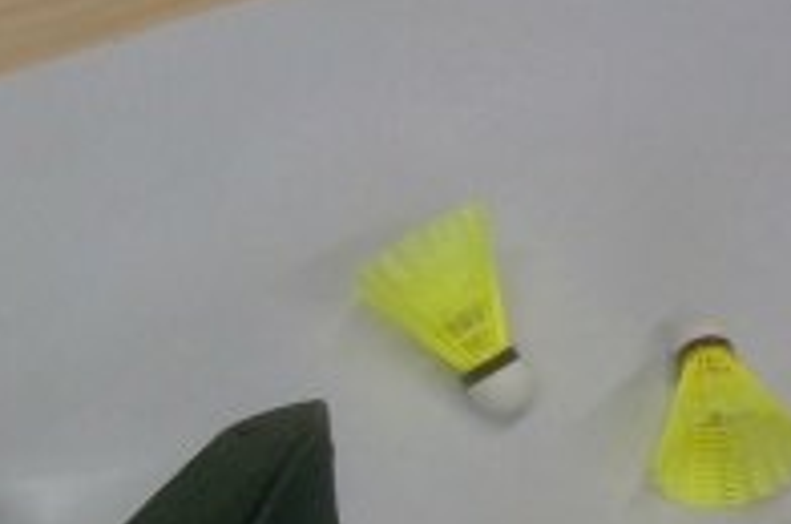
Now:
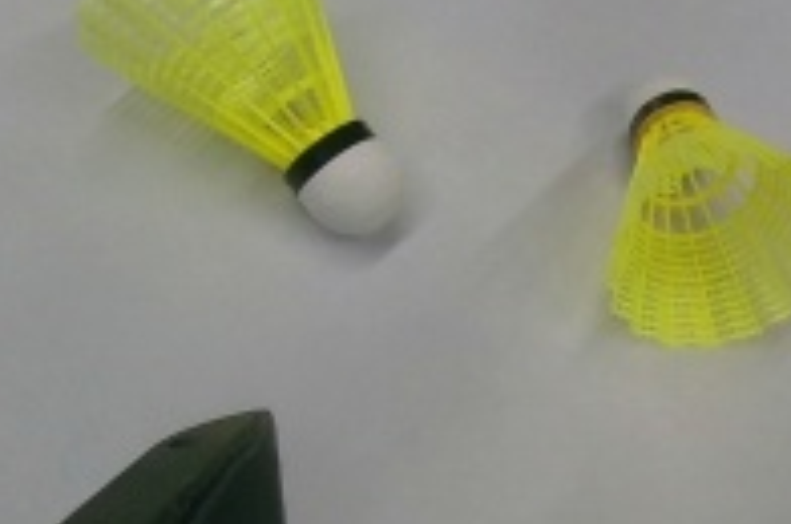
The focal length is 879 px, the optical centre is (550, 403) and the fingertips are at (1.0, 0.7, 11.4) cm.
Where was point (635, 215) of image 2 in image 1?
[676, 416]
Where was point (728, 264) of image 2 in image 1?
[732, 451]
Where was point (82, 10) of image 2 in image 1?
[362, 275]
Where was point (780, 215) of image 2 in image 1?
[768, 426]
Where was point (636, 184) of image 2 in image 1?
[679, 401]
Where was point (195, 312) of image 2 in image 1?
[398, 459]
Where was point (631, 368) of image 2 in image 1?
[662, 518]
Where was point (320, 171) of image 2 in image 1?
[486, 379]
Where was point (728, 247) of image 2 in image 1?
[733, 441]
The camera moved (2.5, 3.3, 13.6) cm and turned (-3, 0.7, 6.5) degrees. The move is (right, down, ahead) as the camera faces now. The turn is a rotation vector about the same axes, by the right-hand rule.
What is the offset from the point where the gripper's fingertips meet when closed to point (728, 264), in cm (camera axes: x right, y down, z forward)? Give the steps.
Same point in image 1: (732, 451)
Lens distortion: small
Corrected for the turn = (732, 451) rotated by (3, -0.7, -6.5) degrees = (722, 385)
Disparity in y = 385 - 264 = 121 px
Pixels from centre = 385 - 403 = -18 px
Depth = (focal length × move down - pixels from centre × move ahead) / disparity = (879 × 3.3 - (-18) × 13.6) / 121 = (2900.7 - (-244.8)) / 121 = 3145.5 / 121 = 26.0 cm
Right of the camera = (x - centre x) × depth / focal length = (728 - 550) × 26.0 / 879 = 5.3 cm
Down from the camera = (y - centre y) × depth / focal length = (264 - 403) × 26.0 / 879 = -4.1 cm
From the fingertips = (right, down, depth) - fingertips = (5.3, -4.1, 26.0) - (1.0, 0.7, 11.4) = (4.3, -4.8, 14.6) cm
Is that point where the fingertips would close? no
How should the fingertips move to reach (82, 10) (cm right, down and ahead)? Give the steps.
Same point in image 1: (362, 275)
Lens distortion: small
Corrected for the turn = (362, 275) rotated by (3, -0.7, -6.5) degrees = (333, 250)
Disparity in x = 333 - 82 = 251 px
Pixels from centre = 333 - 550 = -217 px
Depth = (focal length × move right - pixels from centre × move ahead) / disparity = (879 × 2.5 - (-217) × 13.6) / 251 = (2197.5 - (-2951.2)) / 251 = 5148.7 / 251 = 20.5 cm
Right of the camera ≈ -11.0 cm
Down from the camera ≈ -9.3 cm
From the fingertips = (right, down, depth) - fingertips = (-11.0, -9.3, 20.5) - (1.0, 0.7, 11.4) = (-12.0, -10.0, 9.1) cm
Is that point where the fingertips would close? no
